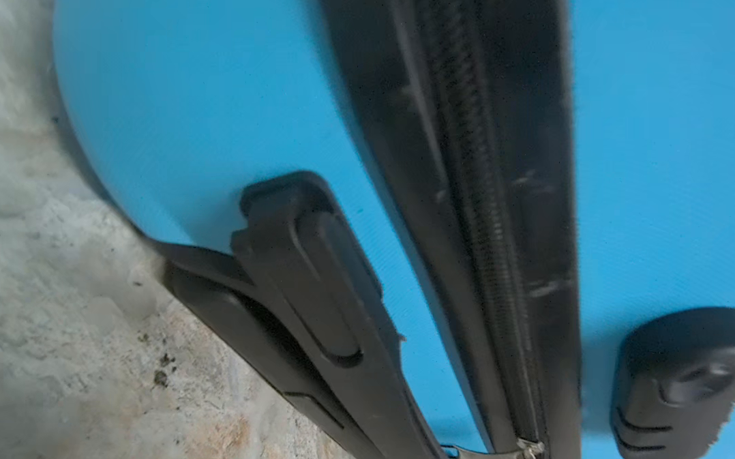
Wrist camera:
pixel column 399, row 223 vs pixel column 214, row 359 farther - Pixel column 214, row 359
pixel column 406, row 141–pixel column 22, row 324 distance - 3.9 inches
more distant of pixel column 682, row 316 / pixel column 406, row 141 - Pixel column 682, row 316
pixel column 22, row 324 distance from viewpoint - 4.1 inches
